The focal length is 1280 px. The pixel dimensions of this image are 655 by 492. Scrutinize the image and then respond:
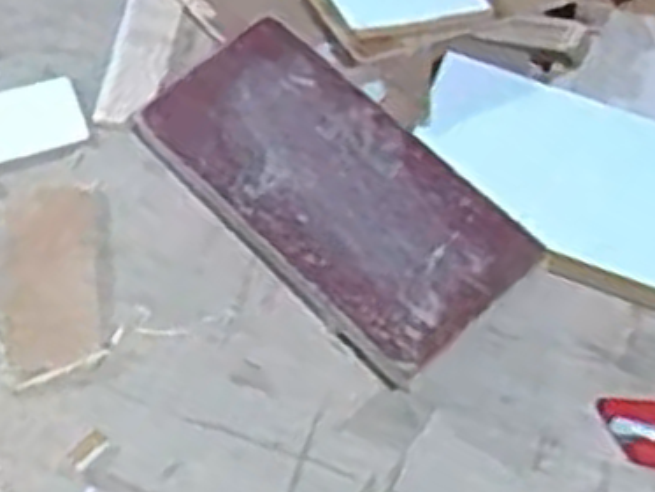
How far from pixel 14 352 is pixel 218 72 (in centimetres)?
17.3

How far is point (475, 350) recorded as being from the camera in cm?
61.1

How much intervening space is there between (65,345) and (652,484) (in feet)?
0.891

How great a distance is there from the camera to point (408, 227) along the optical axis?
0.591 meters

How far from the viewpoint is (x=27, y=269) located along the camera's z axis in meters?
0.606

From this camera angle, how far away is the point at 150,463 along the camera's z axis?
56.7cm

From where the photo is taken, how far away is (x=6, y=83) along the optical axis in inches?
25.99

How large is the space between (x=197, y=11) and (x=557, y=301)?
24.4cm

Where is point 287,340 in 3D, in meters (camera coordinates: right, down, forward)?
(-0.019, 0.044, 0.604)

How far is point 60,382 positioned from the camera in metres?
0.583

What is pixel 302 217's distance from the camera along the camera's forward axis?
0.599 metres

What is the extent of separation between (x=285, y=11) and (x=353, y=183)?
115 millimetres

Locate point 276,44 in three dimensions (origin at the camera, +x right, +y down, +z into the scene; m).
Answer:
(-0.026, -0.102, 0.640)

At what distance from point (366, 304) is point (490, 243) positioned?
0.064 m

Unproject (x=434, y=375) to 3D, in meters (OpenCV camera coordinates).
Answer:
(0.049, 0.059, 0.602)

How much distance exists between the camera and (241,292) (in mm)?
612

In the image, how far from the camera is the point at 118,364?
1.929 ft
